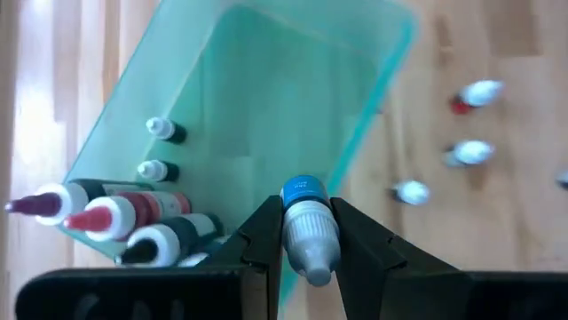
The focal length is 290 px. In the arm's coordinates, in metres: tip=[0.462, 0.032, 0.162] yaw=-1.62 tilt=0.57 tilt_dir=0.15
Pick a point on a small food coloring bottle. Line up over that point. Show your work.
Small food coloring bottle: pixel (309, 240)
Spot straight below the gripper: (312, 213)
Gap right in the picture ≈ 0.000 m
Gap up in the picture ≈ -0.008 m
Picture right, in the arm's axes = (cos(yaw), sin(yaw)) = (cos(-1.62), sin(-1.62)) = (-0.049, -0.999)
Picture up, in the arm's axes = (-sin(yaw), cos(yaw)) = (0.999, -0.049)
Move = gap right × picture right + gap up × picture up = 0.000 × (-0.049, -0.999) + (-0.008) × (0.999, -0.049) = (-0.008, 0.000) m
New position = tip + move = (0.462, 0.032) + (-0.008, 0.000) = (0.454, 0.032) m
Distance to move = √((-0.008)² + 0.000²) = 0.008 m
Lined up before the move (within 0.02 m)? 0.008 < 0.02, so yes
